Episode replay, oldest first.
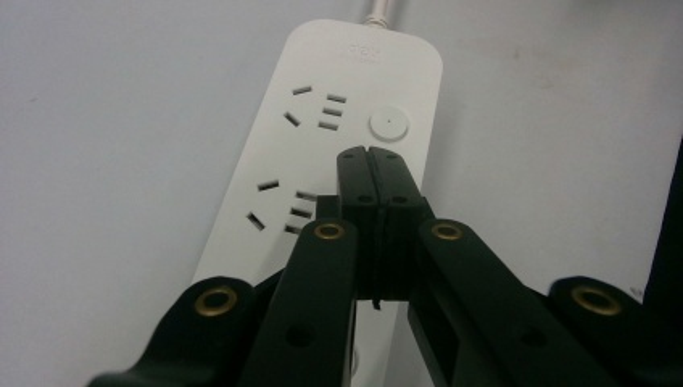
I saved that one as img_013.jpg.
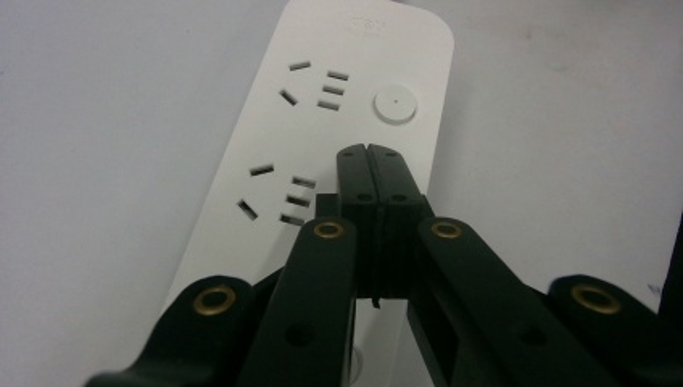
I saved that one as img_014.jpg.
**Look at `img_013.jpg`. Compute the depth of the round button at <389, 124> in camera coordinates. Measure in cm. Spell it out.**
Thirteen centimetres.

